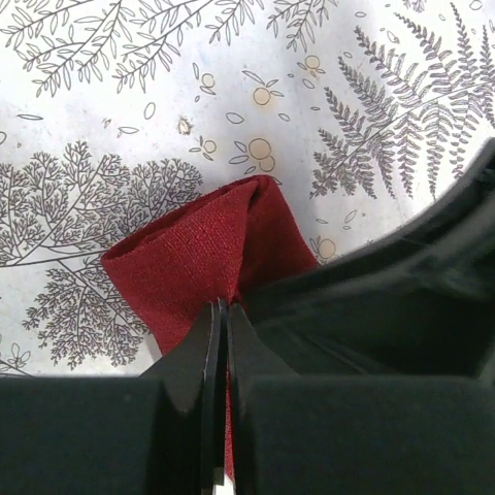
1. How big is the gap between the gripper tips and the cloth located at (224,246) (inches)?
0.8 inches.
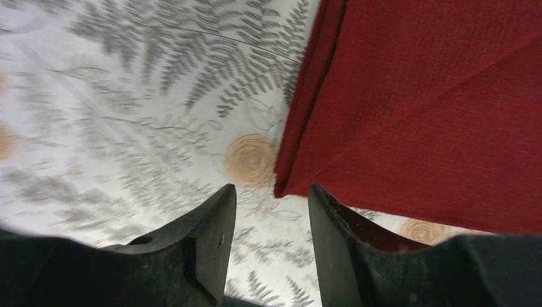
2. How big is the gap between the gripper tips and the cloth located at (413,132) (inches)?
4.4 inches.
